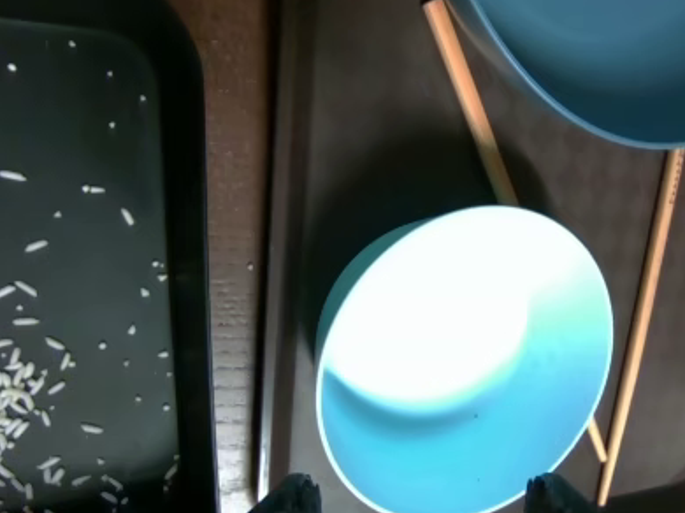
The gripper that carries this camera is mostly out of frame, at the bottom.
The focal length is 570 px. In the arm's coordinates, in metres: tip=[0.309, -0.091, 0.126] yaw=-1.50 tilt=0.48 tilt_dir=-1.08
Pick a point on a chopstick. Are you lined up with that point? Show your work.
Chopstick: pixel (478, 127)
Going straight down, the gripper lands at: (263, 307)
Offset right in the image: about 0.087 m
Offset up in the image: about 0.065 m
Image right, in the arm's axes = (cos(yaw), sin(yaw)) = (cos(-1.50), sin(-1.50)) = (0.071, -0.997)
Image up, in the arm's axes = (-sin(yaw), cos(yaw)) = (0.997, 0.071)
Move = offset right * image right + offset up * image up = 0.087 * (0.071, -0.997) + 0.065 * (0.997, 0.071) = (0.071, -0.082) m
Target = tip + move = (0.309, -0.091) + (0.071, -0.082) = (0.380, -0.173) m
Length of the move = sqrt(0.071^2 + (-0.082)^2) = 0.108 m
Lined up (within 0.02 m)? 0.108 >= 0.02, so no
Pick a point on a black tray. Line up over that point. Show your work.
Black tray: pixel (376, 166)
Going straight down, the gripper lands at: (263, 307)
Offset right in the image: about 0.046 m
Offset up in the image: about 0.050 m
Image right, in the arm's axes = (cos(yaw), sin(yaw)) = (cos(-1.50), sin(-1.50)) = (0.071, -0.997)
Image up, in the arm's axes = (-sin(yaw), cos(yaw)) = (0.997, 0.071)
Move = offset right * image right + offset up * image up = 0.046 * (0.071, -0.997) + 0.050 * (0.997, 0.071) = (0.053, -0.042) m
Target = tip + move = (0.309, -0.091) + (0.053, -0.042) = (0.362, -0.133) m
Length of the move = sqrt(0.053^2 + (-0.042)^2) = 0.068 m
Already lined up (within 0.02 m)? 0.068 >= 0.02, so no
